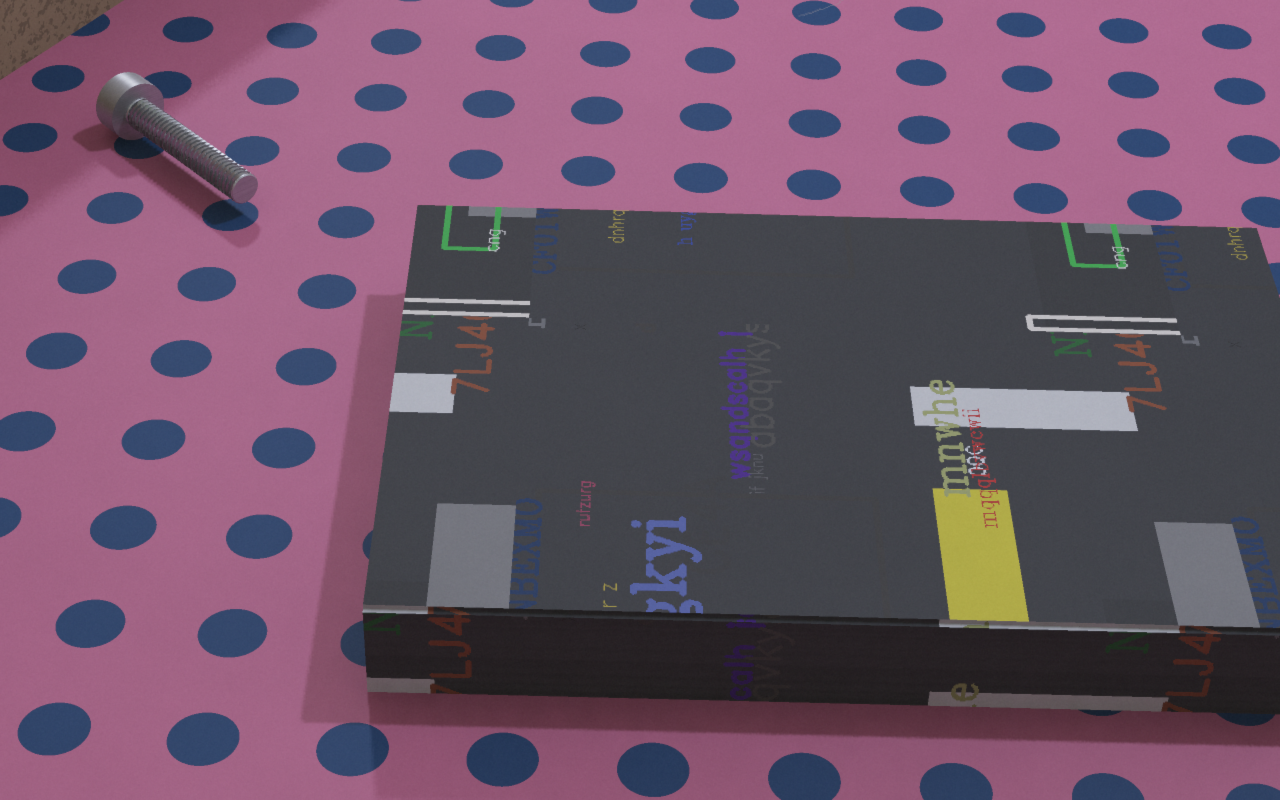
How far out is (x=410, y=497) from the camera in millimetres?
467

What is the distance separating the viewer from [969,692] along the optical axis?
45.6 cm

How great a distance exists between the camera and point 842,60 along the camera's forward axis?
2.097 feet

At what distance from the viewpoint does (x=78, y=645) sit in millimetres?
464

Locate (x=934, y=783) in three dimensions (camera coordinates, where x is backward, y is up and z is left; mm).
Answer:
(-443, -70, -54)

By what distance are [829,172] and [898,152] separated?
0.80 inches

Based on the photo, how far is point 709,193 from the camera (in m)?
0.589

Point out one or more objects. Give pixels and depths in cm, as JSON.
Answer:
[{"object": "bolt", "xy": [148, 118], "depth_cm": 58.9}]

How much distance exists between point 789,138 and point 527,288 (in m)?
0.116

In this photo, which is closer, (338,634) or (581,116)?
(338,634)

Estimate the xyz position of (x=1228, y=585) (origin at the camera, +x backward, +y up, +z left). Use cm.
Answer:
(-45.5, -3.5, -11.1)

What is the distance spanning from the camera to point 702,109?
61.9 cm

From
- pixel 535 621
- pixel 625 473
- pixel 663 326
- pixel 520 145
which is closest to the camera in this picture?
pixel 535 621

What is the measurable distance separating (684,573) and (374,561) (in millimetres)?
58

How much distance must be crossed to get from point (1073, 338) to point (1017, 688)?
0.091 m

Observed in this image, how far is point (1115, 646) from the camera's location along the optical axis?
17.64 inches

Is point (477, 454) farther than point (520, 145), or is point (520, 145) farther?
point (520, 145)

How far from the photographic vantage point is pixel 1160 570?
457 mm
